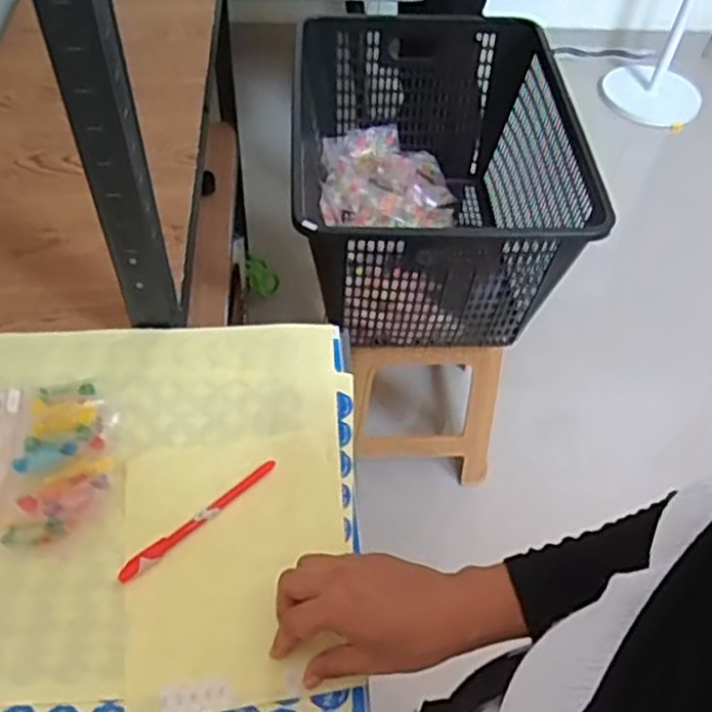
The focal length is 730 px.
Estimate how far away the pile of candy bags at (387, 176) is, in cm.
125.3
